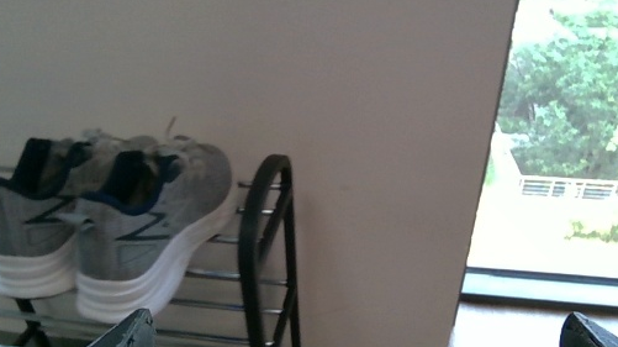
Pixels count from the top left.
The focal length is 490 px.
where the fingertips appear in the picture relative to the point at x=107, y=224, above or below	below
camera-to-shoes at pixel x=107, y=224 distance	36.8 cm
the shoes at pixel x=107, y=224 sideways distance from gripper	left by 16.6 cm
